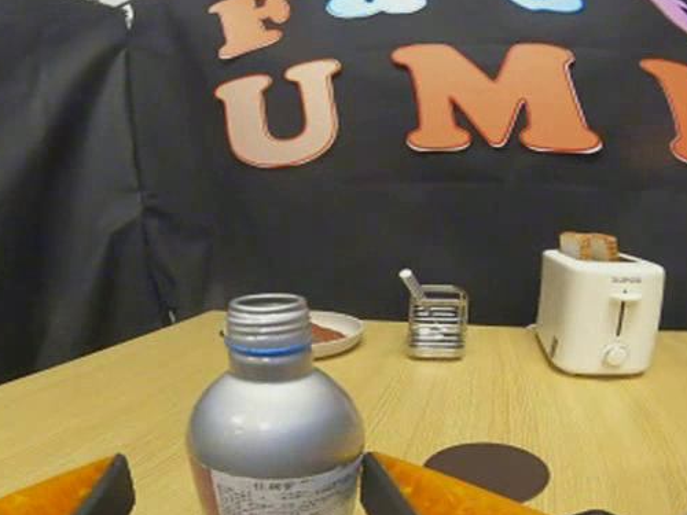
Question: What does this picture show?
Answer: A gripper's orange fingers are on either side of an open silver bottle at a table, with a toaster and other items behind it.

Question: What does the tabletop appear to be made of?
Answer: Light-coloured wood

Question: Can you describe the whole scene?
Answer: A light wood-grain table stands in front of a black cloth backdrop decorated with large colourful letters. On it are an uncapped silver bottle, a dark round mat, a plate, a small wire holder and a white toaster with bread in it. Orange gripper fingers reach in from the bottom of the view.

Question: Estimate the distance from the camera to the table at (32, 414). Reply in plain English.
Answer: 38.0 cm from the camera.

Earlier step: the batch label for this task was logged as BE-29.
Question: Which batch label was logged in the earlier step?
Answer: The batch label logged was BE-29.

